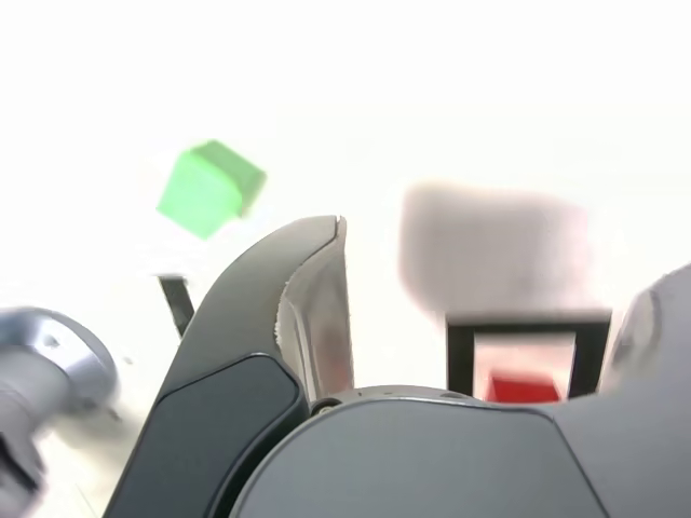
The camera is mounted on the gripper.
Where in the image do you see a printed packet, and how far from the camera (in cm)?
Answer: printed packet not visible
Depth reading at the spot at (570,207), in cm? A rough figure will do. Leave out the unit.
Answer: 23
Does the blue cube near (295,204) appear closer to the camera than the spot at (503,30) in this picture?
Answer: not visible
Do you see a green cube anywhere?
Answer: yes
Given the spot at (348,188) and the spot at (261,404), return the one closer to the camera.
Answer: spot at (261,404)
